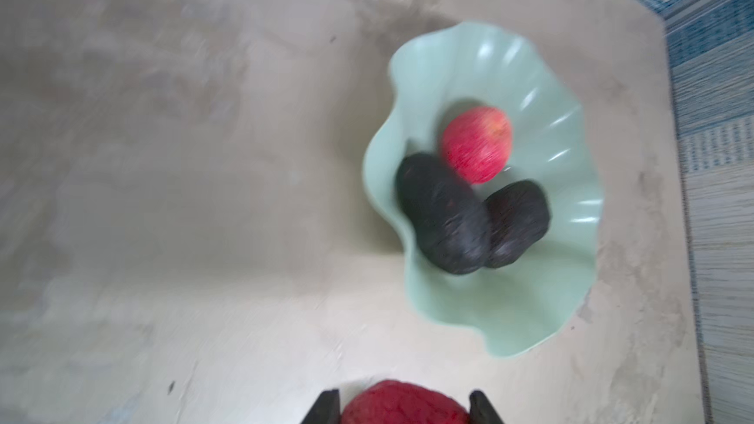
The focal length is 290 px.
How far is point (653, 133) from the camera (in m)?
0.486
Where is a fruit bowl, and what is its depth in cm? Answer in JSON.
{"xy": [468, 65], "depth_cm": 23.4}
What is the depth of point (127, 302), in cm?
15.9
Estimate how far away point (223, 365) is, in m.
0.176
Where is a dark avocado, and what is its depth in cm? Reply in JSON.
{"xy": [442, 206], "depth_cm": 19.5}
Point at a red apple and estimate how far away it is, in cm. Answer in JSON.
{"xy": [476, 141], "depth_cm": 22.4}
